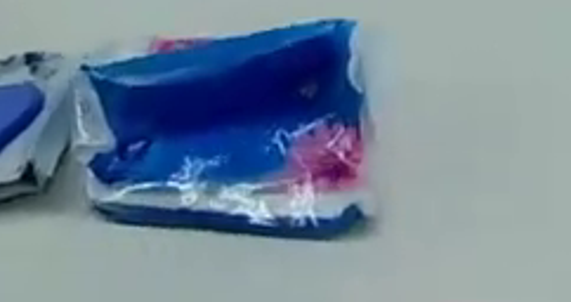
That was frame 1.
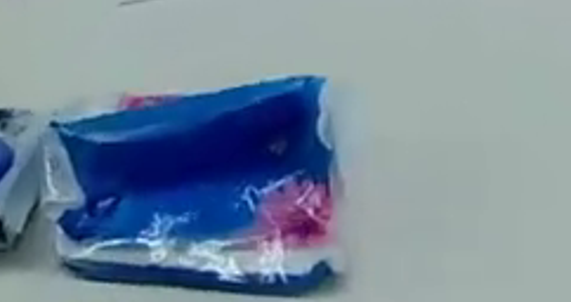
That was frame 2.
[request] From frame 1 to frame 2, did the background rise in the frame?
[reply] No.
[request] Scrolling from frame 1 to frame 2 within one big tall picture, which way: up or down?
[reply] Up.
